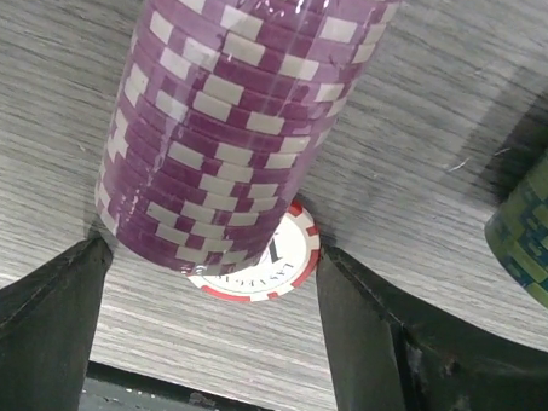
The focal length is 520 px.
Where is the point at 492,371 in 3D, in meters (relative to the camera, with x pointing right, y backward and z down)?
(0.024, -0.061, 0.018)

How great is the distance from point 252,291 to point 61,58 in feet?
0.269

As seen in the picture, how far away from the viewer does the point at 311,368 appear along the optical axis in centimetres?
18.5

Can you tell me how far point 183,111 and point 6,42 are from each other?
0.057 meters

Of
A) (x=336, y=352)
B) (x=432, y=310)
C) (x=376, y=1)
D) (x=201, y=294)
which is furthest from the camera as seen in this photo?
(x=201, y=294)

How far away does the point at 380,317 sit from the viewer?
9.5cm

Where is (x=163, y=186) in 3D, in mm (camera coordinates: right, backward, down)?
(-19, -89, -3)

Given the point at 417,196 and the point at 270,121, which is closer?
the point at 270,121

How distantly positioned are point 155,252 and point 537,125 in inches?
3.81

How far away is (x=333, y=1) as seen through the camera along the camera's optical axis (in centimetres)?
7.2

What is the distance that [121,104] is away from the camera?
89mm

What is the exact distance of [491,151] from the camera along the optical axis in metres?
0.136

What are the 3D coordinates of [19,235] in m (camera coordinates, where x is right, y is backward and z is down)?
(-0.072, -0.141, 0.008)

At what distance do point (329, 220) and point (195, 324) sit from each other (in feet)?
0.190

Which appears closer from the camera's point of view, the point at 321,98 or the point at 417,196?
the point at 321,98

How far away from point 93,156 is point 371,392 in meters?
0.084

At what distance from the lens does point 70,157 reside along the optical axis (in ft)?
0.419

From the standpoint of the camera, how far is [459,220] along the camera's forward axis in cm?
14.9

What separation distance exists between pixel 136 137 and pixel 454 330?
0.062m

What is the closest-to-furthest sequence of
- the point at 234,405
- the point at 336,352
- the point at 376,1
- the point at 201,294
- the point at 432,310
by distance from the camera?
the point at 376,1 < the point at 432,310 < the point at 336,352 < the point at 201,294 < the point at 234,405

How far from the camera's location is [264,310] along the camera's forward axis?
0.166 metres

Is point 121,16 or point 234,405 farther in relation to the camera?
point 234,405

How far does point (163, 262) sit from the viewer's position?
3.85 inches
